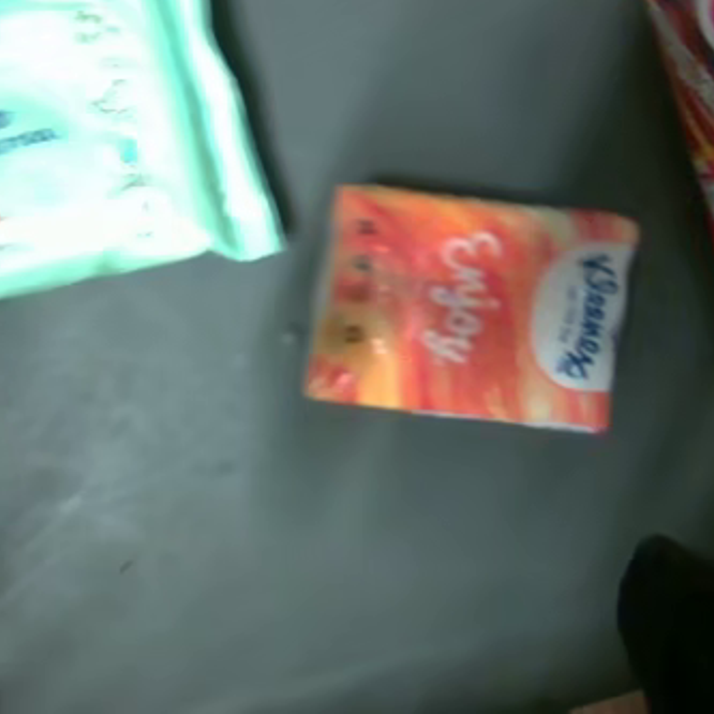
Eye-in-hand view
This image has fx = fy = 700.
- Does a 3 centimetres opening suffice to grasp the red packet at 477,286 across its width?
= Nope.
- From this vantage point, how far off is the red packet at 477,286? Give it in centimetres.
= 16.2
